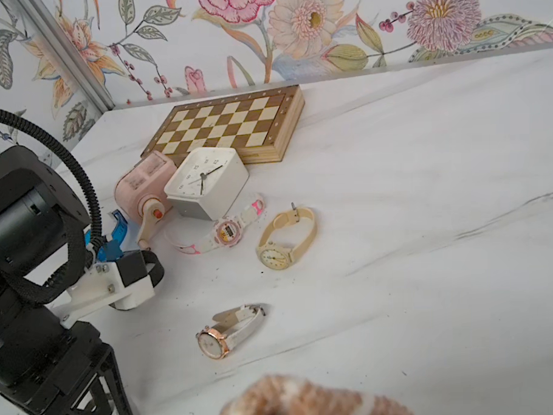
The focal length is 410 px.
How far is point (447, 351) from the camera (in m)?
0.307
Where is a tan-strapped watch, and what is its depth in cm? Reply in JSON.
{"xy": [278, 255], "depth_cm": 41.2}
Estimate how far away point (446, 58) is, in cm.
56.8
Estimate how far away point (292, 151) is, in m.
0.541
